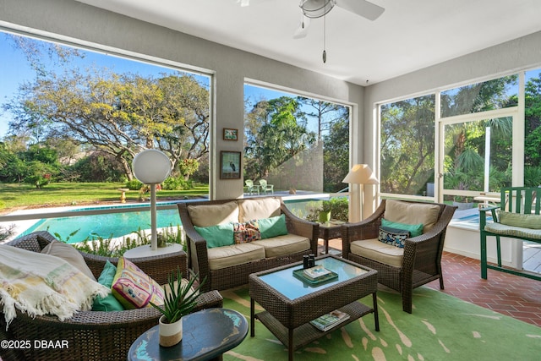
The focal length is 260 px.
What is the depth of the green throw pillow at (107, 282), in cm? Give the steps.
Opposite edges: (106, 260), (109, 311)
True span ≈ 24.7 cm
Apparent span = √((109 − 106)² + (311 − 260)²) = 51 px
Depth = focal length × true span ÷ apparent span = 260 × 24.7 ÷ 51 = 125.9 cm
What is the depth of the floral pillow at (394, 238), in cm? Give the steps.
Opposite edges: (378, 230), (410, 236)
True span ≈ 35.8 cm
Apparent span = √((410 − 378)² + (236 − 230)²) = 33 px
Depth = focal length × true span ÷ apparent span = 260 × 35.8 ÷ 33 = 282.1 cm
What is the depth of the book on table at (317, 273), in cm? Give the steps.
Opposite edges: (304, 275), (330, 270)
True span ≈ 21.3 cm
Apparent span = √((330 − 304)² + (275 − 270)²) = 26 px
Depth = focal length × true span ÷ apparent span = 260 × 21.3 ÷ 26 = 213.0 cm
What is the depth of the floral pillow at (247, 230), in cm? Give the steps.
Opposite edges: (233, 236), (260, 231)
True span ≈ 31.8 cm
Apparent span = √((260 − 233)² + (236 − 231)²) = 27 px
Depth = focal length × true span ÷ apparent span = 260 × 31.8 ÷ 27 = 306.2 cm
